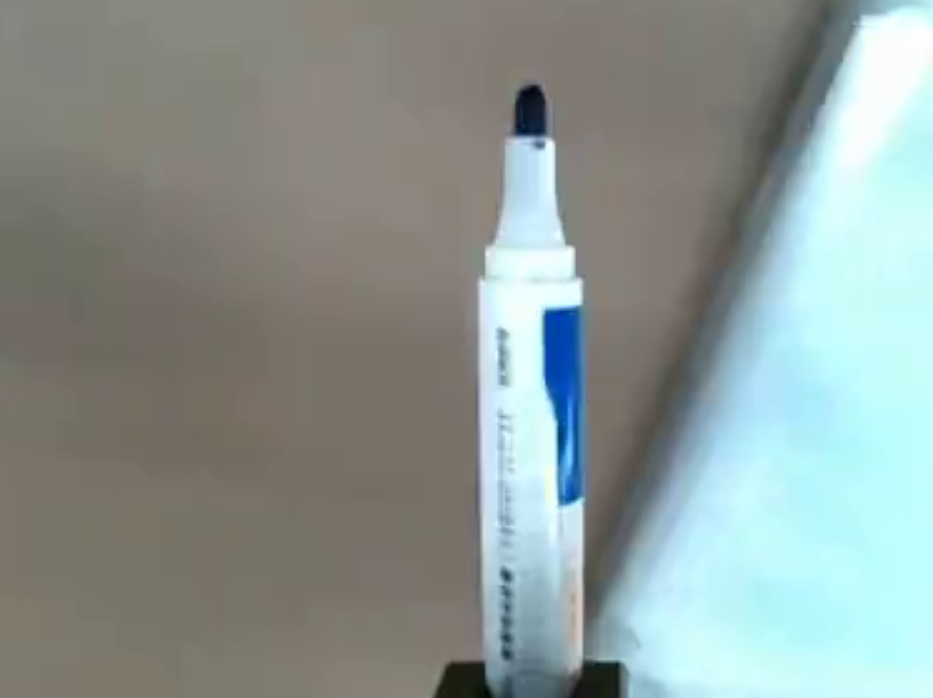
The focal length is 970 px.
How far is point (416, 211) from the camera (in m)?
0.264
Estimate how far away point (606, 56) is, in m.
0.253
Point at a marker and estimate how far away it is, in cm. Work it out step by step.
Position in the image: (531, 454)
Edge pixels: (480, 536), (580, 534)
Span in pixels = sqrt((580 - 480)^2 + (536 - 534)^2) = 100 px
Actual span: about 1.4 cm
Distance from the camera = focal length * actual span / span in pixels = 970 * 1.4 / 100 = 13.6 cm
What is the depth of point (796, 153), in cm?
26.8
